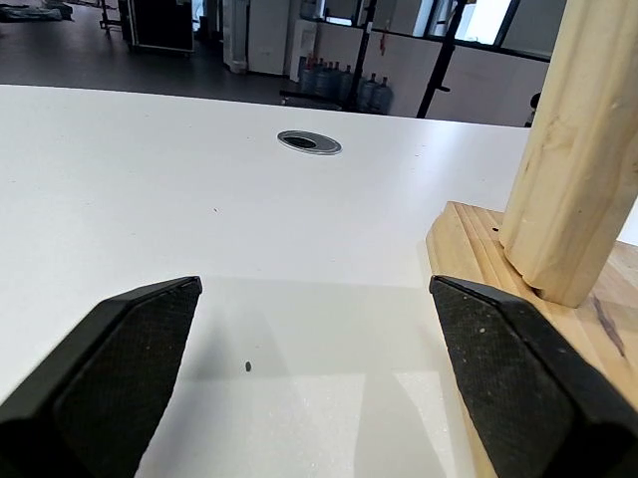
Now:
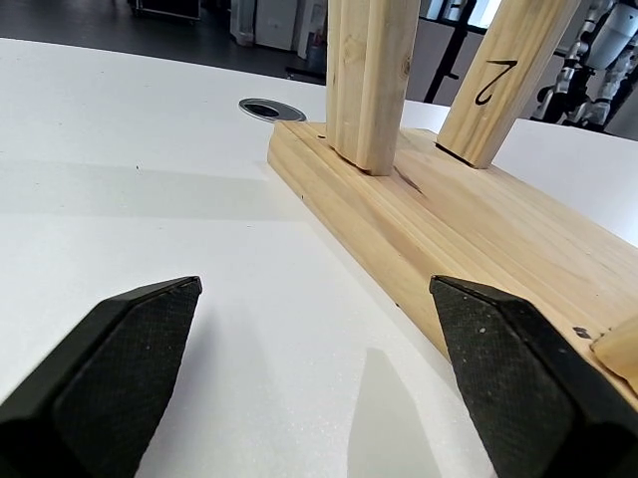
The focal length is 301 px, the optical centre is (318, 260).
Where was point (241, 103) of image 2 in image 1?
[279, 136]
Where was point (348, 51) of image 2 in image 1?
moved
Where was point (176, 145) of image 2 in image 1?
[238, 185]
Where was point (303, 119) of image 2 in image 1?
[338, 149]
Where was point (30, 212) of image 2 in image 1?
[130, 264]
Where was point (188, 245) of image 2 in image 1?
[283, 285]
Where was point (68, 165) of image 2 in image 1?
[149, 213]
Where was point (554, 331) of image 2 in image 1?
on the gripper
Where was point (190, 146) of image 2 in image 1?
[250, 185]
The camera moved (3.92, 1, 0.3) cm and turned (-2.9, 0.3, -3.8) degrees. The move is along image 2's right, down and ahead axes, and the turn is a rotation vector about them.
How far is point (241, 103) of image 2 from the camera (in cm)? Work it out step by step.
Match in image 1: (279, 136)
Lens distortion: small
Corrected for the turn = (279, 136) rotated by (2.9, -0.3, 3.8) degrees = (286, 115)
Parallax in x = 286 - 241 = 45 px
Pixels from centre = 286 - 318 = -32 px
Depth = (focal length * move right - pixels from centre * move ahead) / parallax = (301 * 3.92 - (-32) * 0.3) / 45 = (1179.92 - (-9.6)) / 45 = 1189.52 / 45 = 26.4 cm
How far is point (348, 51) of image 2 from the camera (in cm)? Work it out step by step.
Match in image 1: it moved, so can't triangulate
Estimated depth: about 14.0 cm
